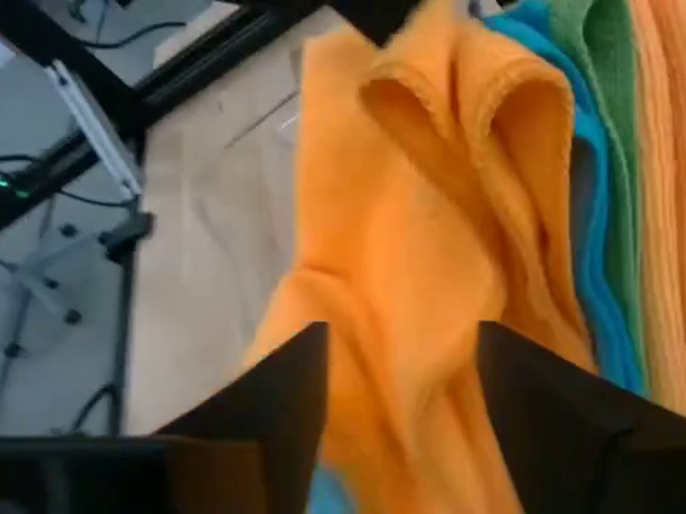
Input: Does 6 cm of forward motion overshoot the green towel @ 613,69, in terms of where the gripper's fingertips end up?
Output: yep
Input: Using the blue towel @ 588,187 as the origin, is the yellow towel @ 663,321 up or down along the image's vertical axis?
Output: down
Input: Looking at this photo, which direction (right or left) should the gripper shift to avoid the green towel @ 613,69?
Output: left
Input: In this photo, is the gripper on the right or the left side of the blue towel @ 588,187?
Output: left
